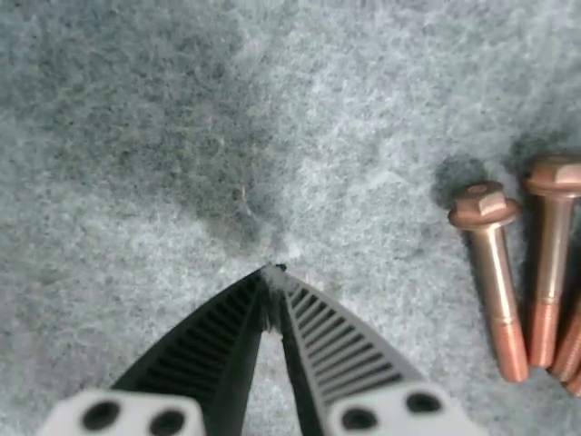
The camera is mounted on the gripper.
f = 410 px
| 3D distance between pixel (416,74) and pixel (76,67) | 0.105 meters |
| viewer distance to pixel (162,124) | 0.132 meters |
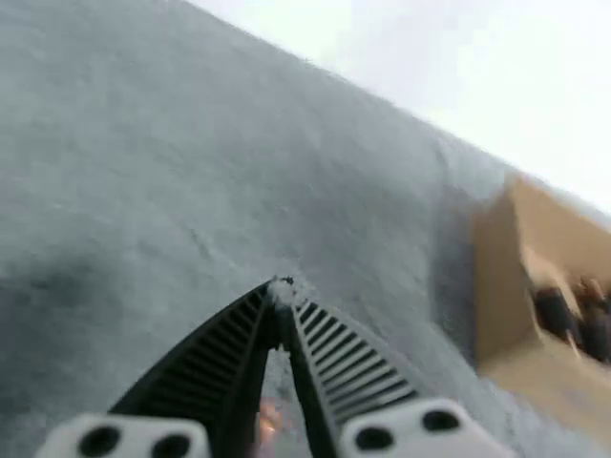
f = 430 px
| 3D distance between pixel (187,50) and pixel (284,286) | 0.287 meters |
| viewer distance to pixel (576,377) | 0.242 meters |
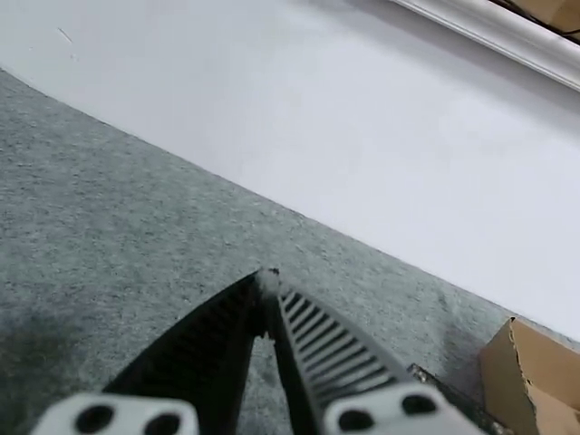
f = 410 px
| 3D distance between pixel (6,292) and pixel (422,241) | 0.412 meters |
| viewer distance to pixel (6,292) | 0.255 meters |
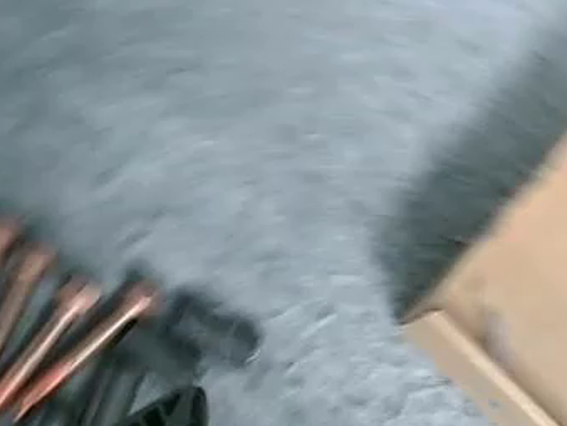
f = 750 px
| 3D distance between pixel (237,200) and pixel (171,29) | 0.085 meters |
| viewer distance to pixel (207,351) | 0.311 meters |
